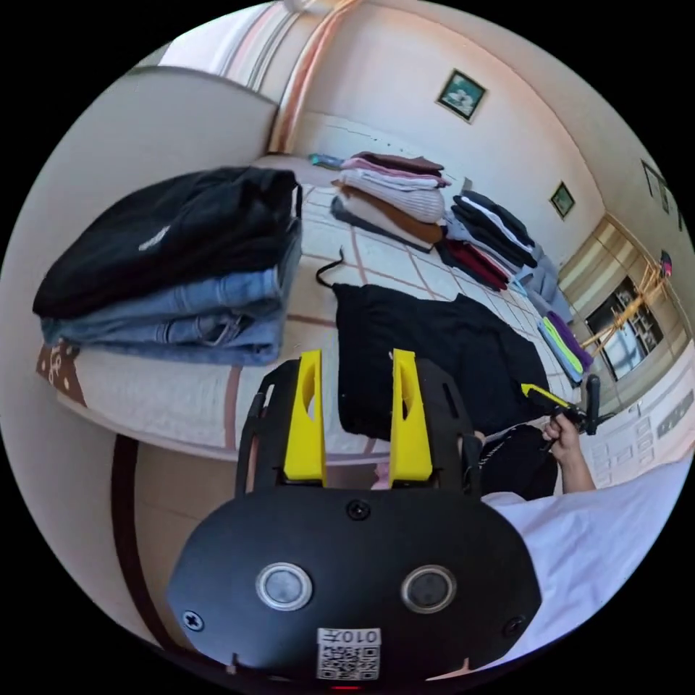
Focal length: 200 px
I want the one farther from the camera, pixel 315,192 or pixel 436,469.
pixel 315,192
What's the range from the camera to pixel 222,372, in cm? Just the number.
24.9
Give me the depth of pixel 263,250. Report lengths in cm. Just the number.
17.0
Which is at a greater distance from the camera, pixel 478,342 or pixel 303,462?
pixel 478,342
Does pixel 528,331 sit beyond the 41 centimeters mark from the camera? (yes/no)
yes
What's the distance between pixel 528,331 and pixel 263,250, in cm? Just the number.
121.6
